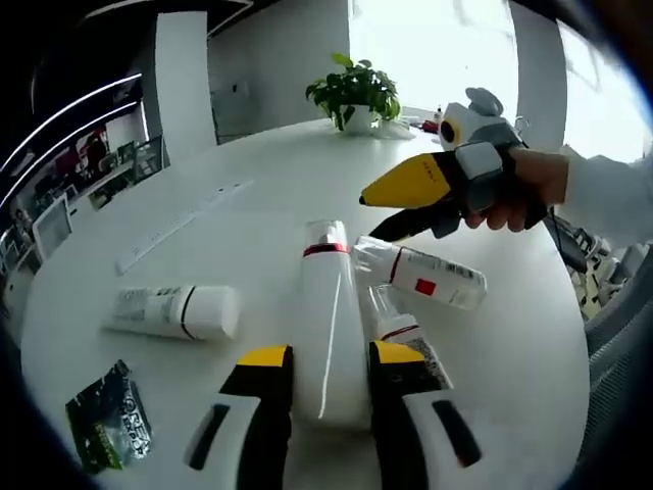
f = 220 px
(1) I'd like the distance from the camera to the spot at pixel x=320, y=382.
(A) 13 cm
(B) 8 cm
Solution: B
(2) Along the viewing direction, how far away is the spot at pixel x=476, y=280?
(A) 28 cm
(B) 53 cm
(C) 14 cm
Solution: C
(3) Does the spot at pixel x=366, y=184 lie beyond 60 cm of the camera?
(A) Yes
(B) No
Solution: B
